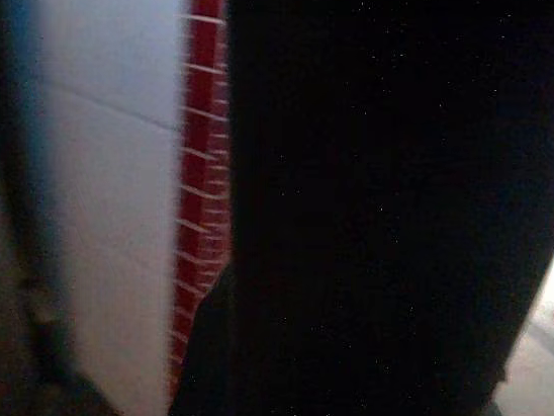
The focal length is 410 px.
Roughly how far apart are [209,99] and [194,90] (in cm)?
2.2

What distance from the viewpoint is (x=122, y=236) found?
59.0 centimetres

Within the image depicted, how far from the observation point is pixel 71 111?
1.828ft

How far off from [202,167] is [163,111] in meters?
0.082

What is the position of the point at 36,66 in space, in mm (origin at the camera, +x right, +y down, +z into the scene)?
(-341, -201, 565)

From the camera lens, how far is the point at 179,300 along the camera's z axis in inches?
21.91

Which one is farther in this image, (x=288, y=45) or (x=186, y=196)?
(x=186, y=196)

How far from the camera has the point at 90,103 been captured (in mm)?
528

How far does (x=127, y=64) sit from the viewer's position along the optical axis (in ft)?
1.535

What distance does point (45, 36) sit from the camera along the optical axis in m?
0.532

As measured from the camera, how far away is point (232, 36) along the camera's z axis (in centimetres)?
4.9

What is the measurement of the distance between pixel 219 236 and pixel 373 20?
0.437m

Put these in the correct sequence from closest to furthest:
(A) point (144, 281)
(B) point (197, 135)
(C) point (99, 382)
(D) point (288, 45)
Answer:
(D) point (288, 45), (B) point (197, 135), (A) point (144, 281), (C) point (99, 382)

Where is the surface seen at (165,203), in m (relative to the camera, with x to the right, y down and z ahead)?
(-0.141, -0.005, 0.515)

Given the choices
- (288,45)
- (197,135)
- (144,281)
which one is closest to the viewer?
(288,45)

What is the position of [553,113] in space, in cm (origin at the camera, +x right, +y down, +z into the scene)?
(3.4, -1.2, 5.0)

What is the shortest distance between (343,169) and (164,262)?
534mm

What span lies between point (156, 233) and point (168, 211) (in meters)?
0.048

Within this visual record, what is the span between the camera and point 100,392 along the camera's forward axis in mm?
817

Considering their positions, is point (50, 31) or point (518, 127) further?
point (50, 31)

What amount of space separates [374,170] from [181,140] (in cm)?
42.6

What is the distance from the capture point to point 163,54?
43.4 cm

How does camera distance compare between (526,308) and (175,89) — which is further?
(175,89)
